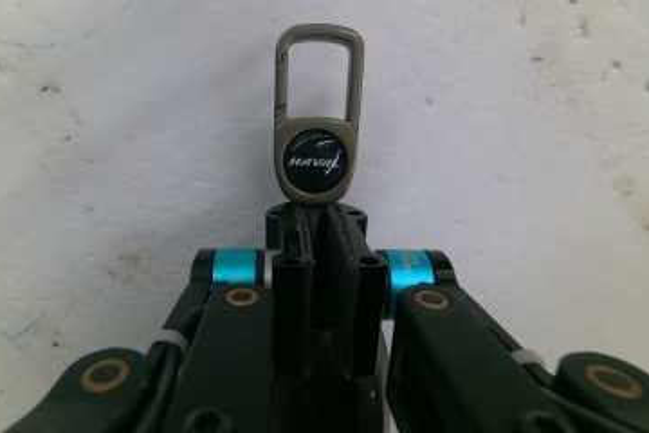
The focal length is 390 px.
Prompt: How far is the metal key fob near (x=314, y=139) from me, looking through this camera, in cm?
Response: The metal key fob near (x=314, y=139) sits about 8.1 centimetres away.

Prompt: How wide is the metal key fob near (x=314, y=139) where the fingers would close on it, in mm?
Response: It's about 18 millimetres across.

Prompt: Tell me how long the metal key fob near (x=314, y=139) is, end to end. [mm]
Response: Somewhere around 39 millimetres.

